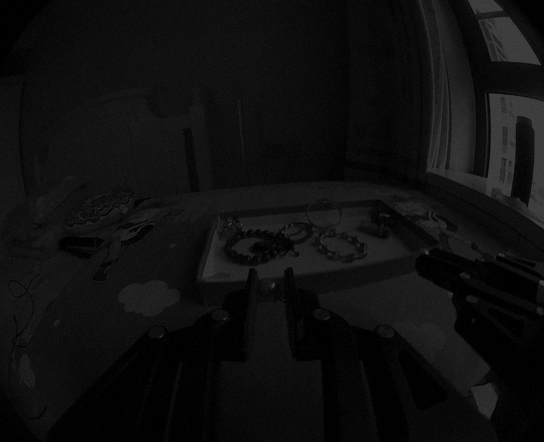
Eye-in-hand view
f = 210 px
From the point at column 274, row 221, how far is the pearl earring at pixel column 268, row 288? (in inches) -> 9.0 in
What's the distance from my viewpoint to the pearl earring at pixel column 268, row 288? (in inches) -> 4.8 in
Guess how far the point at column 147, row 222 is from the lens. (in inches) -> 15.5 in
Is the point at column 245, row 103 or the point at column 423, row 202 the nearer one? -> The point at column 423, row 202
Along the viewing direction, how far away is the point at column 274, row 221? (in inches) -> 13.6 in
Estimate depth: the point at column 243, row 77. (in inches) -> 32.8 in
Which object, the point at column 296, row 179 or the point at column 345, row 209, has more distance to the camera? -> The point at column 296, row 179
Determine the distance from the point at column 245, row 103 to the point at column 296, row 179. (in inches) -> 18.4 in
